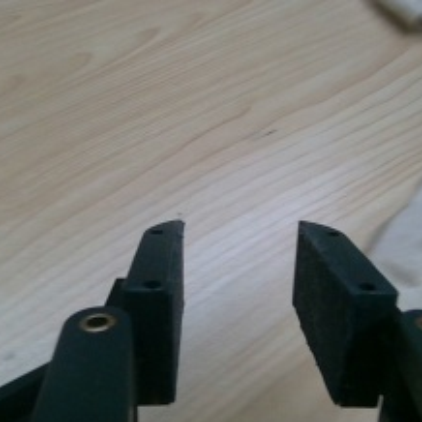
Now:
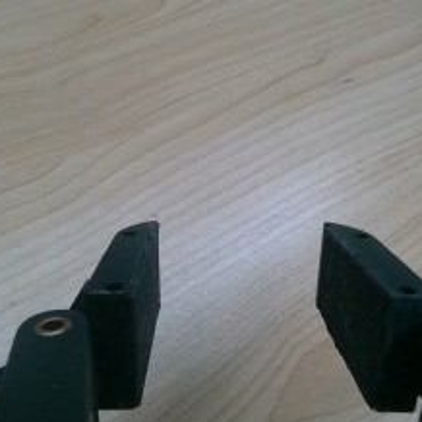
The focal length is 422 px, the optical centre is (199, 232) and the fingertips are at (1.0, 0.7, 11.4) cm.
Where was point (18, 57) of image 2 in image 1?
out of view
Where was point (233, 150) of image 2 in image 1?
[141, 219]
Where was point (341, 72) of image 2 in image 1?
[264, 124]
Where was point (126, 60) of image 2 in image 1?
[44, 125]
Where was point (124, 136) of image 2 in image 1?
[34, 210]
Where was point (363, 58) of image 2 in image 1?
[288, 107]
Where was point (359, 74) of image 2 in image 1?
[282, 125]
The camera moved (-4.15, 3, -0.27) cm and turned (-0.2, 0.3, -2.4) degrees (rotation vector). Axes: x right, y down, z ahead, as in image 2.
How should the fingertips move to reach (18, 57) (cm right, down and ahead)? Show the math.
Same point in image 1: out of view, so can't triangulate
Depth: about 21.7 cm
Right of the camera = (x - centre x) * depth / focal length = (18 - 199) * 21.7 / 422 = -9.3 cm
Down from the camera = (y - centre y) * depth / focal length = (57 - 232) * 21.7 / 422 = -9.0 cm
From the fingertips = (right, down, depth) - fingertips = (-9.3, -9.0, 21.7) - (1.0, 0.7, 11.4) = (-10.3, -9.7, 10.3) cm
Between the fingers? no
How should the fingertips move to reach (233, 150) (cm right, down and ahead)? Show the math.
Same point in image 1: (141, 219)
Lens distortion: small
With the camera's turn undone = (141, 219) rotated by (0.2, -0.3, 2.4) degrees = (139, 215)
Parallax in x = 139 - 233 = -94 px
Pixels from centre = 139 - 199 = -60 px
Depth = (focal length * move right - pixels from centre * move ahead) / parallax = (422 * (-4.15) - (-60) * (-0.27)) / (-94) = (-1751.3 - 16.2) / (-94) = -1767.5 / (-94) = 18.8 cm
Right of the camera = (x - centre x) * depth / focal length = (233 - 199) * 18.8 / 422 = 1.5 cm
Down from the camera = (y - centre y) * depth / focal length = (150 - 232) * 18.8 / 422 = -3.7 cm
From the fingertips = (right, down, depth) - fingertips = (1.5, -3.7, 18.8) - (1.0, 0.7, 11.4) = (0.5, -4.4, 7.4) cm
Between the fingers? no
